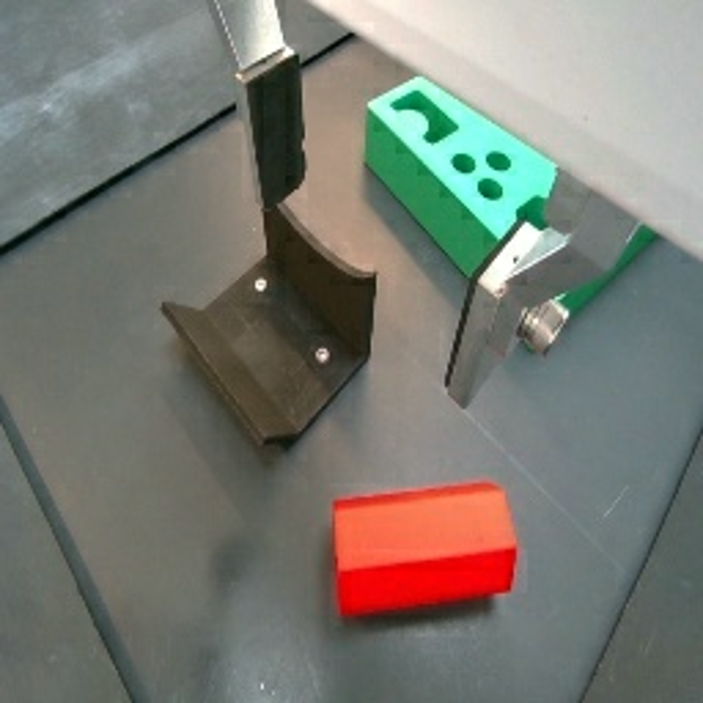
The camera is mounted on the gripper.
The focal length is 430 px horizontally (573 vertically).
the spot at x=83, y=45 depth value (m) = 0.411
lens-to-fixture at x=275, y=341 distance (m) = 0.340
